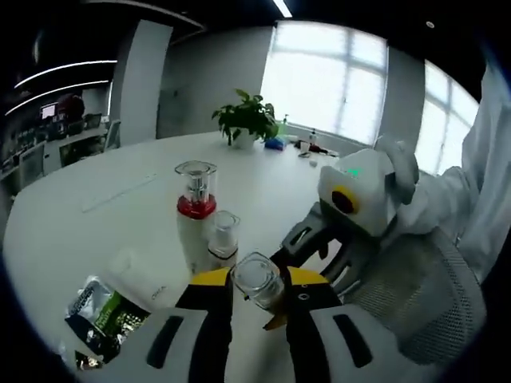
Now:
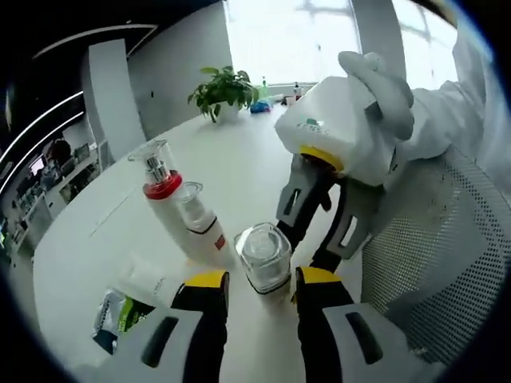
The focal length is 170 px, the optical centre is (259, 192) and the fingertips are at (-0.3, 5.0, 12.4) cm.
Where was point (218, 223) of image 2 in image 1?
[236, 253]
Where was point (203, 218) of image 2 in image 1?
[229, 247]
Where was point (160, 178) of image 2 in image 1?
[198, 198]
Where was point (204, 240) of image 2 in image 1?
[221, 265]
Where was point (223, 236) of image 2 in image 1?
[235, 265]
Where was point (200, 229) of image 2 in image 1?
[222, 255]
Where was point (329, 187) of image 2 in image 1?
[330, 239]
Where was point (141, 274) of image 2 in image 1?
[137, 275]
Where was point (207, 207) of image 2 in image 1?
[234, 238]
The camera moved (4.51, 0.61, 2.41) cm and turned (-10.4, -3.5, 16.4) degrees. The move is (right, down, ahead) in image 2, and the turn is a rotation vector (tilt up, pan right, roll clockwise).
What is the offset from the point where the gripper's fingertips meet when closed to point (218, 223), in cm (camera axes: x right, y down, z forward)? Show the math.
Same point in image 1: (236, 253)
Lens distortion: small
Without the rotation = (236, 253) rotated by (10.4, 3.5, -16.4) degrees = (260, 222)
Parallax in x = 260 - 218 = 42 px
Pixels from centre = 260 - 259 = 1 px
Depth = (focal length * move right - pixels from centre * move ahead) / parallax = (170 * 4.51 - 1 * 2.41) / 42 = (766.7 - 2.41) / 42 = 764.29 / 42 = 18.2 cm
Right of the camera ~ -4.5 cm
Down from the camera ~ 3.5 cm
From the fingertips = (right, down, depth) - fingertips = (-4.5, 3.5, 18.2) - (-0.3, 5.0, 12.4) = (-4.2, -1.5, 5.8) cm
Would closing now pinch that exact spot? no
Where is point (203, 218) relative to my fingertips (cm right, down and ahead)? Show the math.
Same point in image 1: (229, 247)
Lens distortion: small
Without the rotation = (229, 247) rotated by (10.4, 3.5, -16.4) degrees = (252, 219)
Parallax in x = 252 - 203 = 49 px
Pixels from centre = 252 - 259 = -7 px
Depth = (focal length * move right - pixels from centre * move ahead) / parallax = (170 * 4.51 - (-7) * 2.41) / 49 = (766.7 - (-16.87)) / 49 = 783.57 / 49 = 16.0 cm
Right of the camera ~ -5.5 cm
Down from the camera ~ 2.5 cm
From the fingertips = (right, down, depth) - fingertips = (-5.5, 2.5, 16.0) - (-0.3, 5.0, 12.4) = (-5.2, -2.5, 3.6) cm
Would closing now pinch that exact spot? no
